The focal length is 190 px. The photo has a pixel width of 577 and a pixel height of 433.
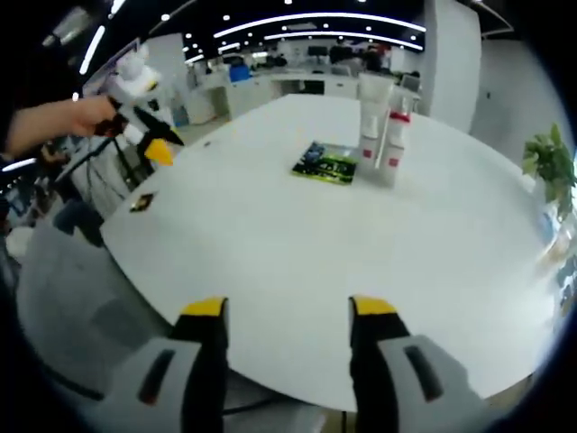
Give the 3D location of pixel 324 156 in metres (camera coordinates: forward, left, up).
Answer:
(0.388, -0.075, 0.126)

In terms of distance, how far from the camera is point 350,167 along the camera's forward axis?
0.351 meters

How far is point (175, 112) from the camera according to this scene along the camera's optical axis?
306.6cm

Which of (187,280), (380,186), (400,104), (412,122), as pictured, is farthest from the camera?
(412,122)

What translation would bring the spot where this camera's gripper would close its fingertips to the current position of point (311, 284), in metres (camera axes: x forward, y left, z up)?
(0.069, -0.013, -0.021)

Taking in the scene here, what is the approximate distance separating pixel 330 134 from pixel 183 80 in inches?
155.13

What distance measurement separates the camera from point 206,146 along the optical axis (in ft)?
1.619

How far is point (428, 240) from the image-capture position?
221mm

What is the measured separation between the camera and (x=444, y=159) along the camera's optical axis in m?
0.406

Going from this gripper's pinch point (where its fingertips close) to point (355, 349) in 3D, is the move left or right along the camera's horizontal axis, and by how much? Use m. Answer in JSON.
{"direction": "right", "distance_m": 0.021}

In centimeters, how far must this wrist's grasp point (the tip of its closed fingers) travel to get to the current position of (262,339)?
8.0

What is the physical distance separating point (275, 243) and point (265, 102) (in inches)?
105.66

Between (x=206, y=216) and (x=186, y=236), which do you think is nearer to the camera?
(x=186, y=236)

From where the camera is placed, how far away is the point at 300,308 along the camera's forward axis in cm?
17.7

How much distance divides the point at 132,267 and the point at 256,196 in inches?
9.52

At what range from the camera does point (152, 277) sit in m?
0.202

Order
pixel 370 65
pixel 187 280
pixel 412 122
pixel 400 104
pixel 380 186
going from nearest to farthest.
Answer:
pixel 187 280, pixel 400 104, pixel 380 186, pixel 412 122, pixel 370 65

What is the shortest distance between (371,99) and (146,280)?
0.437 metres

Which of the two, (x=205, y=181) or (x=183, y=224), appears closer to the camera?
(x=183, y=224)

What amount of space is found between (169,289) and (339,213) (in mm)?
259

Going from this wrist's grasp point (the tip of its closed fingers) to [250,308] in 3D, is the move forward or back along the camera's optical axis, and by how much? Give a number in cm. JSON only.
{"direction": "forward", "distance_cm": 5.1}

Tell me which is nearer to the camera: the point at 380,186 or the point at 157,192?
the point at 380,186

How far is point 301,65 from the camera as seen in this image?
3.889 m

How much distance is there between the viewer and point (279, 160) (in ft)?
1.296

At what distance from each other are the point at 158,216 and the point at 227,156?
0.223m

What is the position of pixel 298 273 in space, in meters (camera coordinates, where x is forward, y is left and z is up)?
(0.207, -0.011, -0.066)

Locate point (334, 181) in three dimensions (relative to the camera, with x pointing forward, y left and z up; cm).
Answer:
(32.3, -7.9, 5.9)
